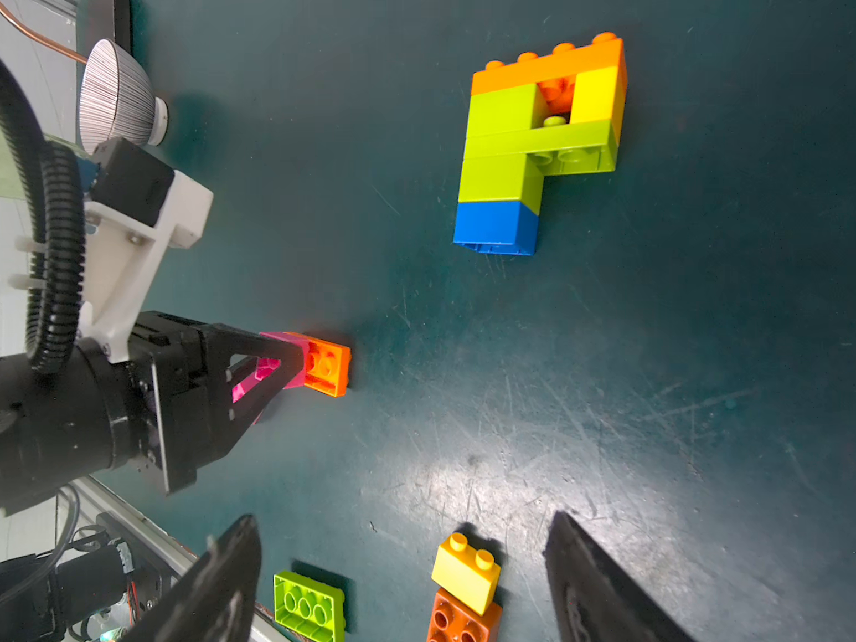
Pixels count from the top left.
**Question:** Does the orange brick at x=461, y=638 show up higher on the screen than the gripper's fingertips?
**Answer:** No.

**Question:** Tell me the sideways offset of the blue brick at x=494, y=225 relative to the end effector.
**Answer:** Close to 4.5 cm to the right.

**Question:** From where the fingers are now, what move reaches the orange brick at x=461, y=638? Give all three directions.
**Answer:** The orange brick at x=461, y=638 is 3.2 cm to the right, 13.5 cm down and 4.3 cm forward.

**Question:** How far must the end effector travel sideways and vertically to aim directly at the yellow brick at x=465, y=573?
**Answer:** Move 3.5 cm to the right and 11.4 cm down.

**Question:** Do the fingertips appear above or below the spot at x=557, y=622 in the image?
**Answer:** The fingertips appear above the spot at x=557, y=622 in the image.

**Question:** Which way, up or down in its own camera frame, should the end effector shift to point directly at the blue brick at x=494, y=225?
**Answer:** Up, in the image.

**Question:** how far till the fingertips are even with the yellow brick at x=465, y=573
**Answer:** About 6.1 cm.

